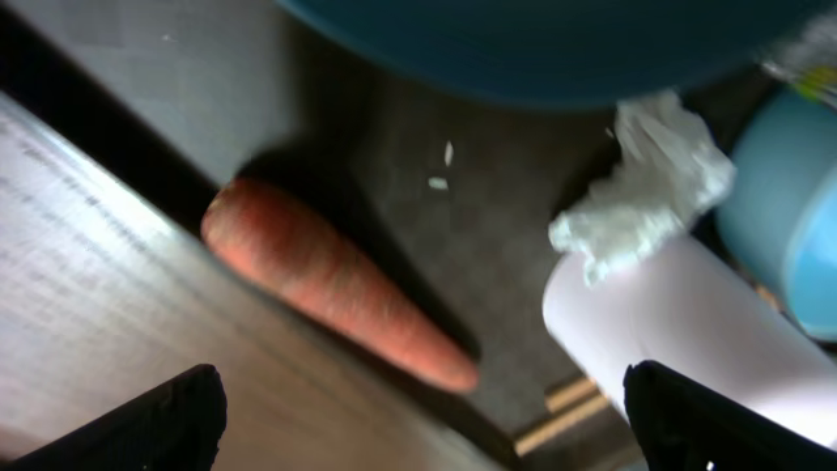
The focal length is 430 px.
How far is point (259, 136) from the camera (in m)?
0.129
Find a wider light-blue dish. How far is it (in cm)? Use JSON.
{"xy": [525, 52], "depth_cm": 9.8}
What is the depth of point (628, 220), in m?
0.141
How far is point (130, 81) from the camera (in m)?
0.115
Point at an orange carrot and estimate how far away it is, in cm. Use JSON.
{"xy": [268, 236], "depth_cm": 12.1}
